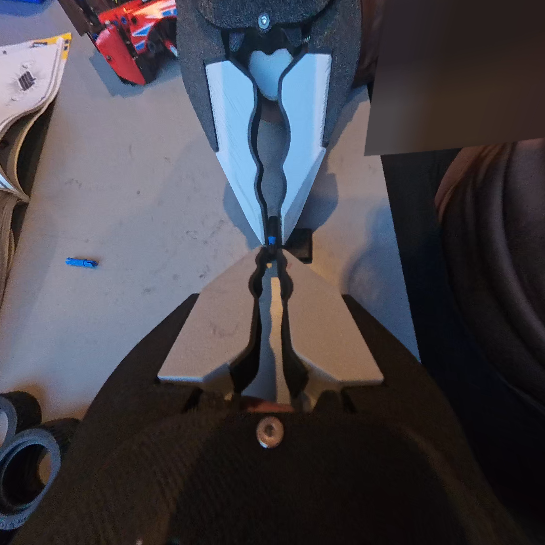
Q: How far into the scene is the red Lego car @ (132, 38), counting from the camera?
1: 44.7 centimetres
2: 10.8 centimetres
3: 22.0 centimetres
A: 3
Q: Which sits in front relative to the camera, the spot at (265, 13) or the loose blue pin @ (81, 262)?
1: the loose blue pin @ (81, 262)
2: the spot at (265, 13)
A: 2
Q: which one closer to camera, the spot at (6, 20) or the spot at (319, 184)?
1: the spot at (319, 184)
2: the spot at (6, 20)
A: 1
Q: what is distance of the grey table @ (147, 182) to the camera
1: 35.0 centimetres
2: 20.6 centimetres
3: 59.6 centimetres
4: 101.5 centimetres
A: 2
